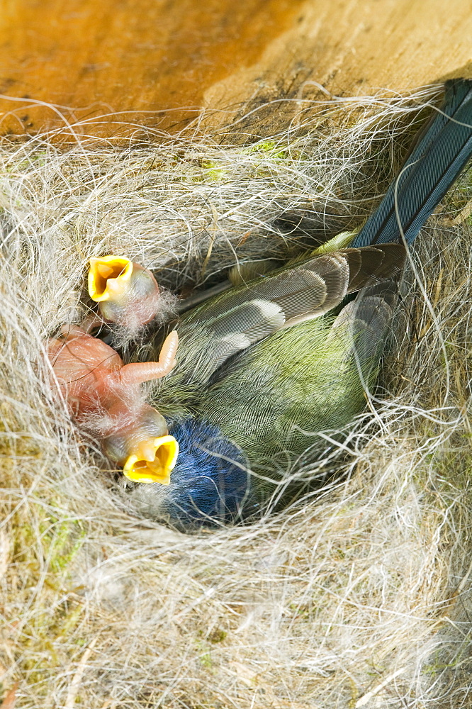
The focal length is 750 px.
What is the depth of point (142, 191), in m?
0.166
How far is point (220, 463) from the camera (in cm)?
16.1
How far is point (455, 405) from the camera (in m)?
0.157
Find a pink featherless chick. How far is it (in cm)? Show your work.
Pixel: (117, 402)
Edge pixels: (64, 328), (168, 483)
Size in pixels = sqrt((168 - 64)^2 + (483 - 328)^2) = 187 px
True size ≈ 3.9 cm
Depth = focal length * true size / size in pixels = 750 * 3.9 / 187 = 15.6 cm
